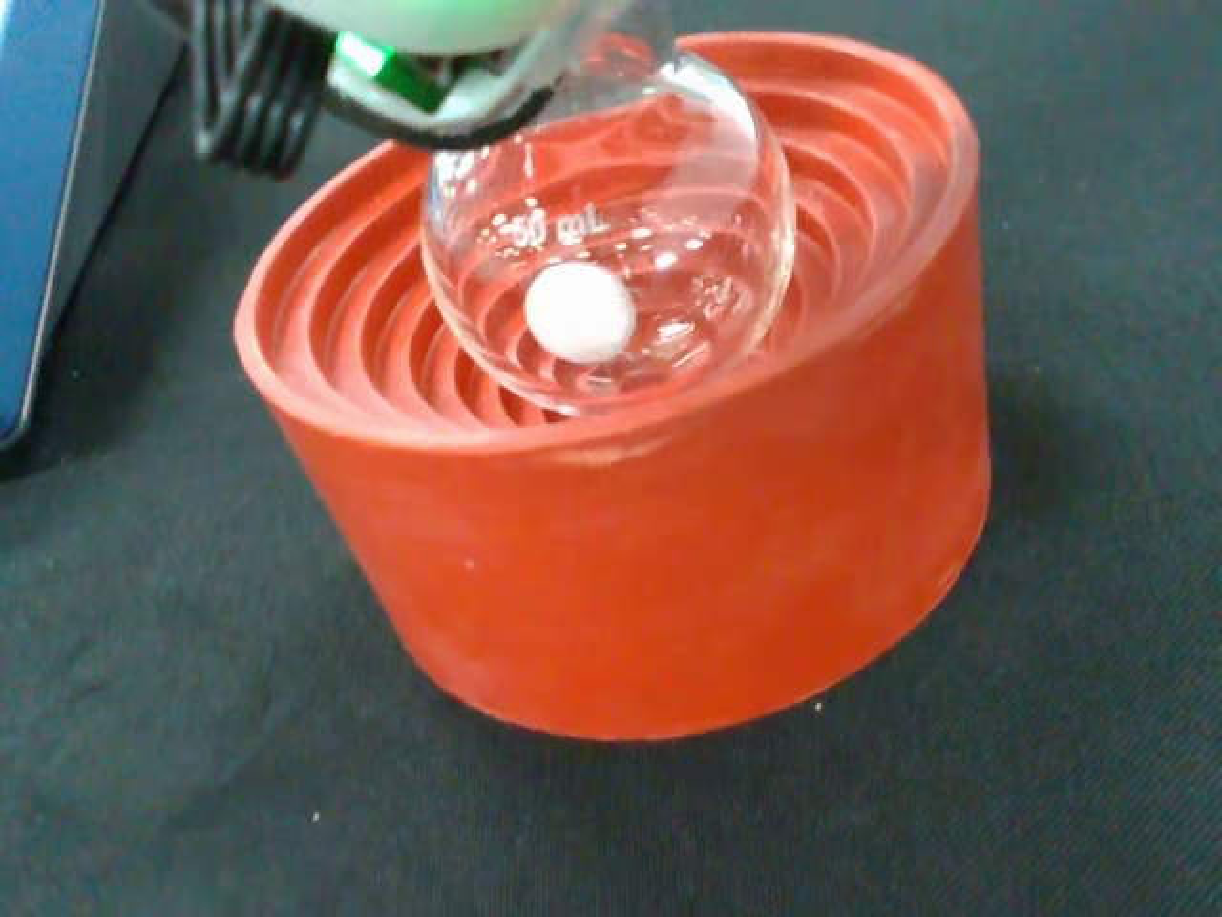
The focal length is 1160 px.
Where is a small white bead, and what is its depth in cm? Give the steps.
Pixel: (575, 312)
Edge pixels: (526, 313), (634, 313)
Size in the image = 634 - 526 = 108 px
Real size ≈ 1.3 cm
Distance = focal length · real size / size in the image = 1160 · 1.3 / 108 = 14.0 cm
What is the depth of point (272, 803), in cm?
15.5
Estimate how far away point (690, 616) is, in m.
0.13
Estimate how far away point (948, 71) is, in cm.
26.6
